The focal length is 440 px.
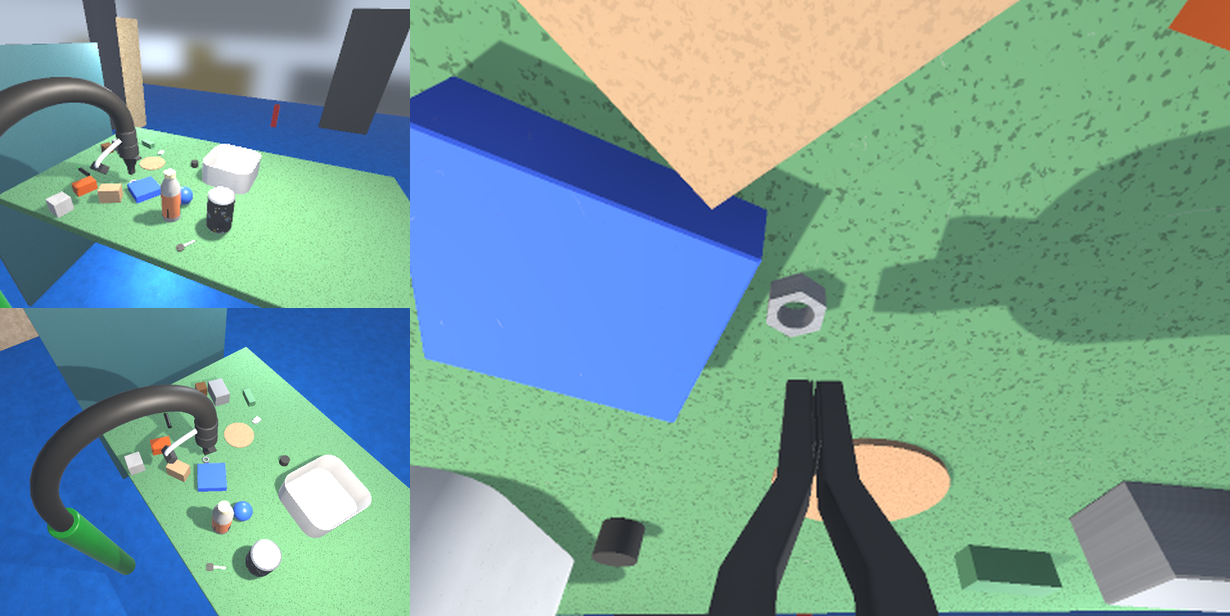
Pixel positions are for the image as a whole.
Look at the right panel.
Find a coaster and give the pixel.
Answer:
(896, 477)

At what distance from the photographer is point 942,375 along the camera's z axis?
191 millimetres

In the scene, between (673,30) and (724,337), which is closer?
(673,30)

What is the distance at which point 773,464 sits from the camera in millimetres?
243

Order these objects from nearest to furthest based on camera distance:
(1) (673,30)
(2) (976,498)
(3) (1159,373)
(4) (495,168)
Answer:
(1) (673,30)
(4) (495,168)
(3) (1159,373)
(2) (976,498)

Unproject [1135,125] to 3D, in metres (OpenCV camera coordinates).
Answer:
(0.081, -0.047, 0.121)

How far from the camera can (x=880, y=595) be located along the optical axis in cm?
8.4

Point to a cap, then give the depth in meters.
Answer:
[618, 543], 0.280 meters

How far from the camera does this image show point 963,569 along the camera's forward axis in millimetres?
330

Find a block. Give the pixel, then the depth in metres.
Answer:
(1186, 550), 0.235 metres

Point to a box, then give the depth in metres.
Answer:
(562, 253), 0.109 metres

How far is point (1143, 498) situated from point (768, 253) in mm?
254

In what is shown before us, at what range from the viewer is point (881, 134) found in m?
0.12

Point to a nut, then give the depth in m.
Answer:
(792, 315), 0.158 m

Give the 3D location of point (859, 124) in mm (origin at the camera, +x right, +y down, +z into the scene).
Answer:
(10, -48, 117)

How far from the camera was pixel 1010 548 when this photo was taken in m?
0.34

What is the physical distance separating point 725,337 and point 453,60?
113 mm

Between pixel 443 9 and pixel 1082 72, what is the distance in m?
0.15

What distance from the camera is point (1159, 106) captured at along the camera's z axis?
118mm

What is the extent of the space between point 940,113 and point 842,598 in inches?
18.23

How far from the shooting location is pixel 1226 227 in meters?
0.14
